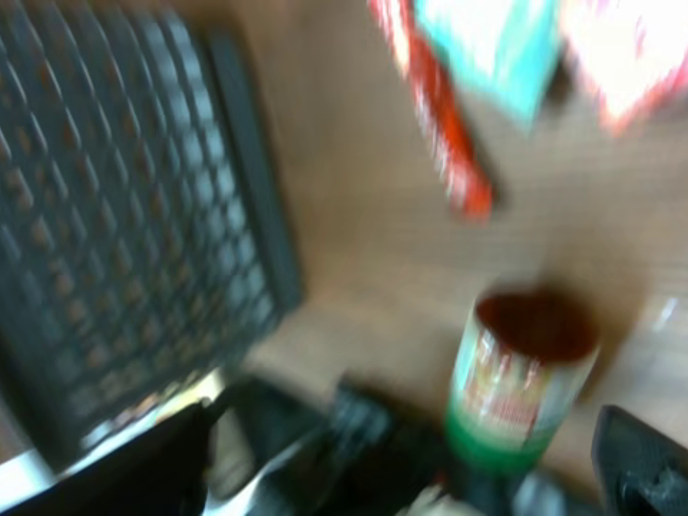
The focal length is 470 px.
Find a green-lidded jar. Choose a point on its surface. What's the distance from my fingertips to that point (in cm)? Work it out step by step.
Where the fingertips would meet: pixel (403, 427), depth: about 9.5 cm
Green-lidded jar: pixel (531, 337), depth: about 23.0 cm
Forward = object depth - fingertip depth = 23.0 - 9.5 = 13.5 cm
Right of the fingertips: about 6.3 cm
Down from the fingertips: about 0.5 cm
Straight-line distance = sqrt(forward^2 + right^2 + down^2) = sqrt(13.5^2 + 6.3^2 + 0.5^2) = 14.9 cm
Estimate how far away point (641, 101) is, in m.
0.17
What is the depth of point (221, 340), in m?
0.47
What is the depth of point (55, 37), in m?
0.35
